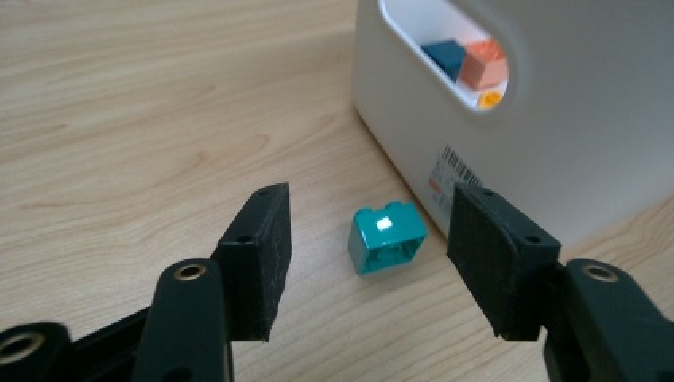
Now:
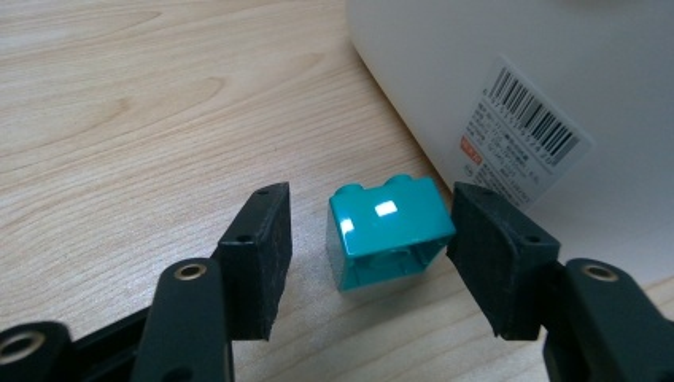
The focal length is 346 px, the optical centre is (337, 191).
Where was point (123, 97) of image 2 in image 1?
[200, 151]
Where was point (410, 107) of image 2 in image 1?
[398, 156]
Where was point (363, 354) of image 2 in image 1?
[375, 311]
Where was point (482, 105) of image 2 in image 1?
[439, 161]
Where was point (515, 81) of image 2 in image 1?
[453, 152]
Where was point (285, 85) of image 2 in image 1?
[310, 139]
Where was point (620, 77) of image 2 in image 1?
[492, 157]
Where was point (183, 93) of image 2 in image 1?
[241, 146]
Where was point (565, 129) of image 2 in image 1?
[476, 178]
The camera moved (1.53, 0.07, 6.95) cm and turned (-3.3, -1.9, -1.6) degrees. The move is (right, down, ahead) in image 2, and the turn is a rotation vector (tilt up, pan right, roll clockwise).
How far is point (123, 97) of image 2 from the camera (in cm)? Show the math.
In image 1: (200, 151)
Lens distortion: small
Without the rotation = (200, 151) rotated by (3.3, 1.9, 1.6) degrees = (213, 128)
Shift in x = 213 - 123 = 90 px
Pixels from centre = 213 - 337 = -124 px
Depth = (focal length * move right - pixels from centre * move ahead) / shift = (346 * 1.53 - (-124) * 6.95) / 90 = (529.38 - (-861.8)) / 90 = 1391.18 / 90 = 15.5 cm
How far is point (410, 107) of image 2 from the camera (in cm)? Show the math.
In image 1: (398, 156)
Lens distortion: small
Without the rotation = (398, 156) rotated by (3.3, 1.9, 1.6) degrees = (412, 137)
Shift in y = 137 - 107 = 30 px
Pixels from centre = 137 - 191 = -54 px
Depth = (focal length * move down - pixels from centre * move ahead) / shift = (346 * 0.07 - (-54) * 6.95) / 30 = (24.22 - (-375.3)) / 30 = 399.52 / 30 = 13.3 cm
